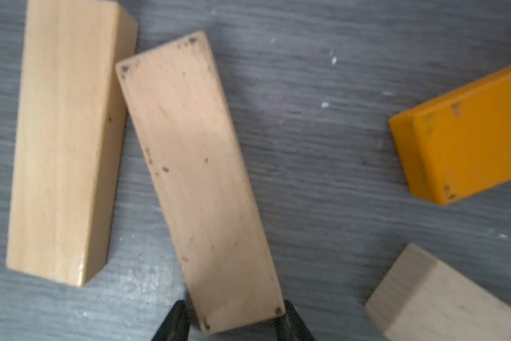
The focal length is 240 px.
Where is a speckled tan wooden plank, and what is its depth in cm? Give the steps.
Position in the image: (203, 180)
Endpoints: (159, 46), (242, 326)
Apparent size = √((242 - 159)² + (326 - 46)²) = 292 px
Actual size ≈ 8.8 cm
Depth = focal length × actual size / apparent size = 240 × 8.8 / 292 = 7.2 cm
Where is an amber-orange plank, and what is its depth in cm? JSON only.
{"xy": [501, 121], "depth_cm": 6.8}
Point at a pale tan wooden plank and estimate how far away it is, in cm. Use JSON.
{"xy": [64, 136], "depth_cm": 7.7}
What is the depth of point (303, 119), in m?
0.09
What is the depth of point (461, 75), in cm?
8.0
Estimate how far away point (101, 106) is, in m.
0.07
